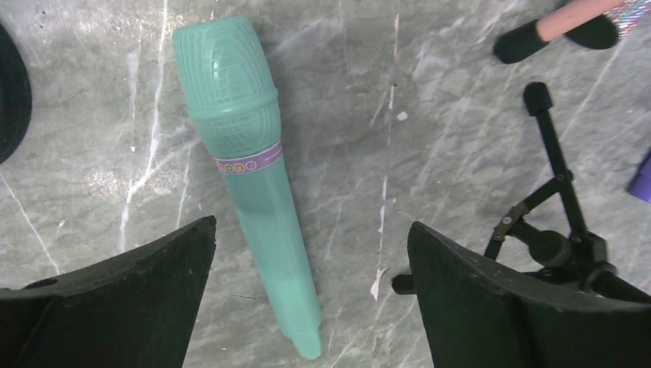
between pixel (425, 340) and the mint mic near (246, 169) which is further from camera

pixel (425, 340)

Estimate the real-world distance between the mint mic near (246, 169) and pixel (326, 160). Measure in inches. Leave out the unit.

2.6

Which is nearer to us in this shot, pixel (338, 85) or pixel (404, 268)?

pixel (338, 85)

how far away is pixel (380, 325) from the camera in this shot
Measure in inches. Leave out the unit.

11.3

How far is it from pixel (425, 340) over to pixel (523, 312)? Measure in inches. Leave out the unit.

11.1

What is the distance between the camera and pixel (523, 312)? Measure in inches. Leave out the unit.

2.5

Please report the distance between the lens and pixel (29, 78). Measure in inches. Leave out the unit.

6.4

